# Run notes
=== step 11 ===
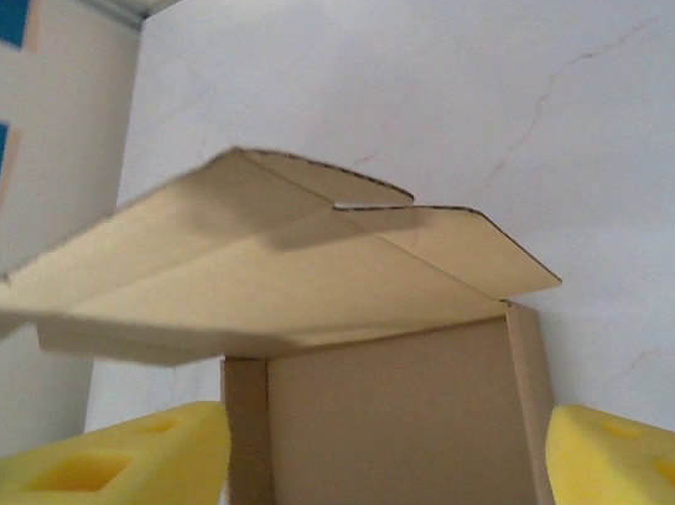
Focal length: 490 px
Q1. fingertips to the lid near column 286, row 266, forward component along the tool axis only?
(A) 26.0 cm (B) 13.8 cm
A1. B

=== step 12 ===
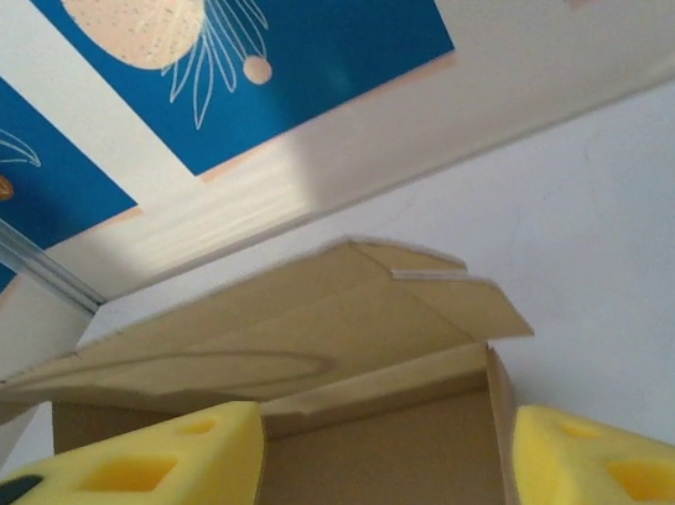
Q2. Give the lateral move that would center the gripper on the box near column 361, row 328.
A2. 1.5 cm to the left

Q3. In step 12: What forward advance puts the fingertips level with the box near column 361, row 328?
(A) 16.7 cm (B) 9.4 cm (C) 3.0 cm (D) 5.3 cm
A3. A

